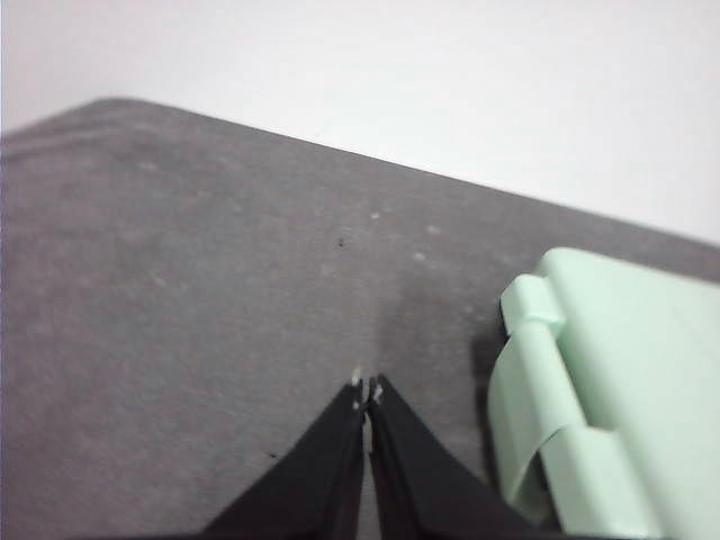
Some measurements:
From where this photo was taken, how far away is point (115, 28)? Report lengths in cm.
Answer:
The camera is 65.1 cm from point (115, 28).
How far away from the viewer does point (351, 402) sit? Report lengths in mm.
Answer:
104 mm, roughly.
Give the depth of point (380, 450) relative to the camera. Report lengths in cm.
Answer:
9.6 cm, roughly.
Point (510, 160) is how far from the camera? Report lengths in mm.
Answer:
Its depth is about 705 mm.
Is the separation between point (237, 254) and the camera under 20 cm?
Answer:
Nope
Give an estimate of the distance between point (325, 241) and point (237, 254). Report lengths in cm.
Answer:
Somewhere around 8.7 cm.
